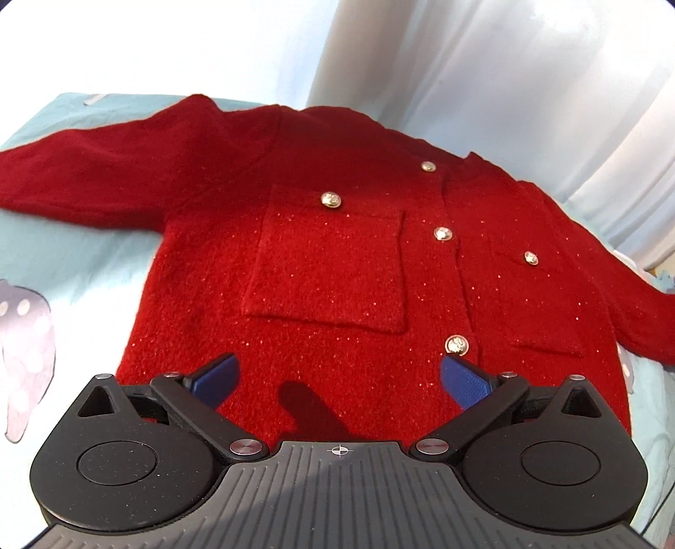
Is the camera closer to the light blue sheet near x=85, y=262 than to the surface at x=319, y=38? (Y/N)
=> Y
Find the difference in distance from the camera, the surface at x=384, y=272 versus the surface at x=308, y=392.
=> around 6 centimetres
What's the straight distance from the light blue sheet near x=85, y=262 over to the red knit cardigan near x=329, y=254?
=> around 21 centimetres
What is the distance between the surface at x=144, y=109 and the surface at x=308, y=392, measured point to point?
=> around 42 centimetres
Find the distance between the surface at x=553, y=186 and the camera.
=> around 48 centimetres
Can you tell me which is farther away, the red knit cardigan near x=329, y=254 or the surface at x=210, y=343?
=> the red knit cardigan near x=329, y=254
